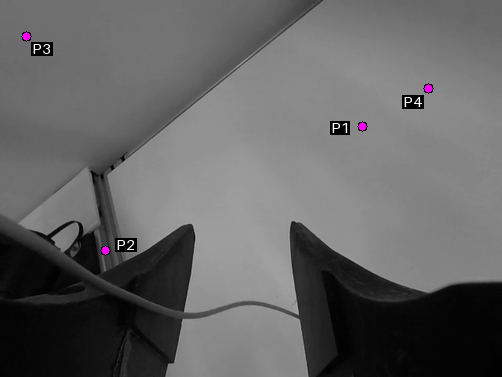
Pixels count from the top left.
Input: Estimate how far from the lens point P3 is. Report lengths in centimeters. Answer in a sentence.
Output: From the lens, point P3 is about 48.6 cm away.
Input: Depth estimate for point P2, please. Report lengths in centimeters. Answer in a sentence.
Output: Point P2 lies at roughly 49.3 cm from the camera.
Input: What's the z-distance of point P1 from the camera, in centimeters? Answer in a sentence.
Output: In this image, the depth of point P1 is roughly 39.7 cm.
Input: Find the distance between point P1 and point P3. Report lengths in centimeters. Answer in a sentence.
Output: The direct distance between point P1 and point P3 works out to 53.2 cm.
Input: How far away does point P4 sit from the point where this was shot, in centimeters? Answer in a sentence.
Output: Point P4 sits 38.1 cm from the camera.
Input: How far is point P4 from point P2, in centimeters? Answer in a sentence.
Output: Measured point to point, point P4 and point P2 are 51.7 cm apart.
